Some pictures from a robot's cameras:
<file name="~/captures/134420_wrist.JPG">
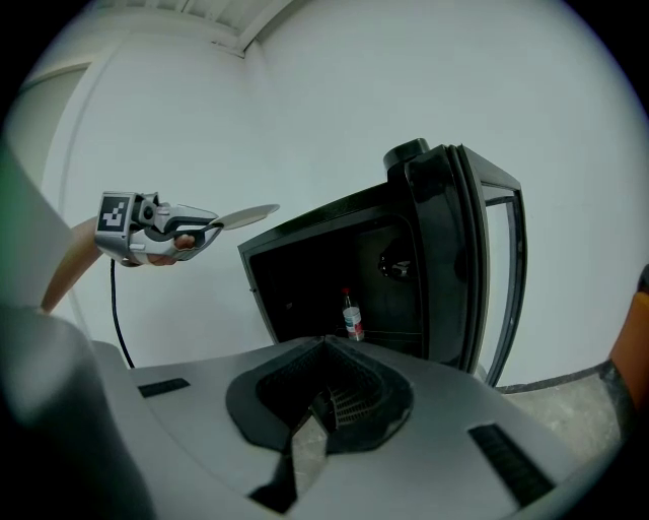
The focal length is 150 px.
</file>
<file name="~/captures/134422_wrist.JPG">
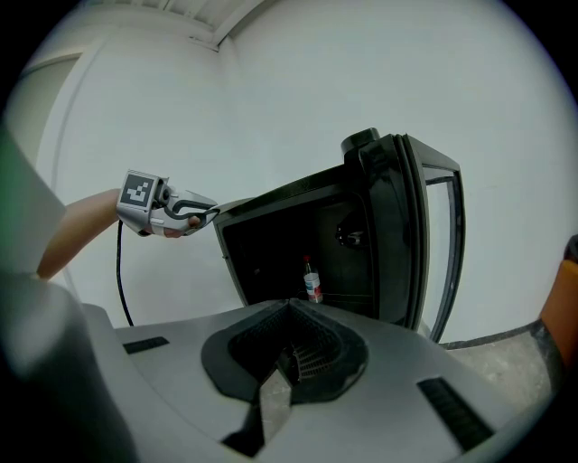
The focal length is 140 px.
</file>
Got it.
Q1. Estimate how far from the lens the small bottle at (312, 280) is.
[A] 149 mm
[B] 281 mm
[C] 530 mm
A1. C

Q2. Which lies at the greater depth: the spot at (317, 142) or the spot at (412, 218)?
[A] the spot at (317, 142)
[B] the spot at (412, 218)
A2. A

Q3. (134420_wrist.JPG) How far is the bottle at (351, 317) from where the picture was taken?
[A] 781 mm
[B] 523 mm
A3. B

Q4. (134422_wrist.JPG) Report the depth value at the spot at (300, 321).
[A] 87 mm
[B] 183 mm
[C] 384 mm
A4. A

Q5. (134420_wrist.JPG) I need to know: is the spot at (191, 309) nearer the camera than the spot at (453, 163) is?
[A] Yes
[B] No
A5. B

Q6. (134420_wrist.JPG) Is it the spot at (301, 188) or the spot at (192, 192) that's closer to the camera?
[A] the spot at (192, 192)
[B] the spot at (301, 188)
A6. A

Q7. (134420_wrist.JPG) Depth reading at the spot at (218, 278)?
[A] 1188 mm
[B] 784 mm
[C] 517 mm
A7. C

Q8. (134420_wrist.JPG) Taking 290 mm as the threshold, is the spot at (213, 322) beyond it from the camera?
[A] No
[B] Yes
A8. B

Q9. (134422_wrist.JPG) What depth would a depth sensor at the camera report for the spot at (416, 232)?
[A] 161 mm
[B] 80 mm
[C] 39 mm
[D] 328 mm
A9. B

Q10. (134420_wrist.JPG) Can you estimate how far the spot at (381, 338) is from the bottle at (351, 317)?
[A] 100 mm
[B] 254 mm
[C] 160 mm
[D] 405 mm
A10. C

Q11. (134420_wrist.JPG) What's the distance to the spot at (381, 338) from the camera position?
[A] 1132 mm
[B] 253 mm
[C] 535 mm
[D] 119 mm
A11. C

